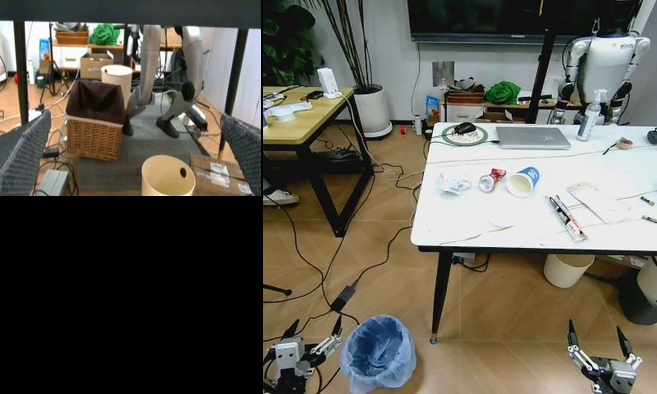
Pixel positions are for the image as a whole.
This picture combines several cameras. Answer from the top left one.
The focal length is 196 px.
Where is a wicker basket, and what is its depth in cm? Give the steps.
Position in the image: (96, 122)
Opposite edges: (67, 135), (119, 143)
Span in pixels = √((119 - 67)² + (143 - 135)²) = 53 px
True span ≈ 29.6 cm
Distance = focal length × true span / span in pixels = 196 × 29.6 / 53 = 109.5 cm
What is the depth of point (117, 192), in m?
1.129
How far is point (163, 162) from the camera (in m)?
0.942
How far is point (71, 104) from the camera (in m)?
1.101
